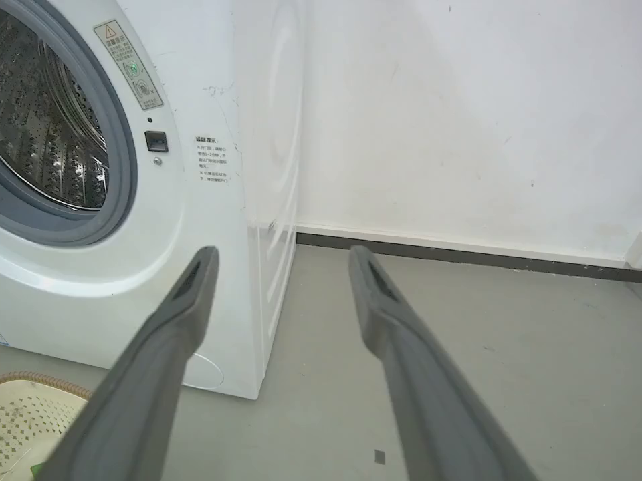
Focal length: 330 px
How far from the surface at (358, 172) is the surface at (142, 276) (centimetres)?
=> ~59.0 cm
the surface at (358, 172) or the surface at (336, 341) nearer to camera
=> The surface at (336, 341)
Depth check: which is nearer the camera, the surface at (142, 276) or the surface at (69, 319)?
=> The surface at (142, 276)
What distance is there between the surface at (461, 341) and the surface at (414, 112) (centimetres)?
=> ~52.0 cm
